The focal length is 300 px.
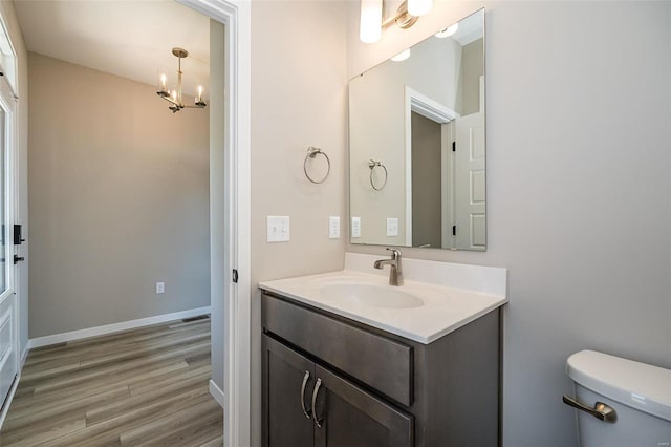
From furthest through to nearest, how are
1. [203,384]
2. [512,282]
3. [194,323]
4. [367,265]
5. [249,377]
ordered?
[194,323] → [203,384] → [367,265] → [249,377] → [512,282]

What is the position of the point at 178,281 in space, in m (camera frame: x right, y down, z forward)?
(-1.79, 0.67, 3.38)

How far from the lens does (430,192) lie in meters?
1.40

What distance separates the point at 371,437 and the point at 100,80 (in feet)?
12.3

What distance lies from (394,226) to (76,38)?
9.62 feet

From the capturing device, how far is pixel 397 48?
1.49 meters

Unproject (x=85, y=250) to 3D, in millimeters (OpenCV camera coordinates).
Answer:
(-2403, 257, 2840)

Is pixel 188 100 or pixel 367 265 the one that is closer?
pixel 367 265

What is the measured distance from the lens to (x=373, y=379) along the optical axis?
846mm

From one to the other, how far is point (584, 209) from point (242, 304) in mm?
1308

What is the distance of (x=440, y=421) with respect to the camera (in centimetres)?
78

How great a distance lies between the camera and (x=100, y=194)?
2904 mm

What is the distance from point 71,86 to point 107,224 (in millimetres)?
1306

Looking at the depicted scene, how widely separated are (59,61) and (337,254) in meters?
3.18

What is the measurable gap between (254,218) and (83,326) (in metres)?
2.73

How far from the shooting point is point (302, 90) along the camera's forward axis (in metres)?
1.50

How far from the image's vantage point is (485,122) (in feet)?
3.82

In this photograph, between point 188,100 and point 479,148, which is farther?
point 188,100

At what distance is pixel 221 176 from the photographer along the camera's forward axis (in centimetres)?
186

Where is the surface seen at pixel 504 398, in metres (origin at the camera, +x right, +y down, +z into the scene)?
(0.62, 0.64, 1.09)

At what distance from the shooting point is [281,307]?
1.22 m

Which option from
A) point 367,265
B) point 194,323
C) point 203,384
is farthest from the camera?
point 194,323

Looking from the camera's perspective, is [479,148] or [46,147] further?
[46,147]
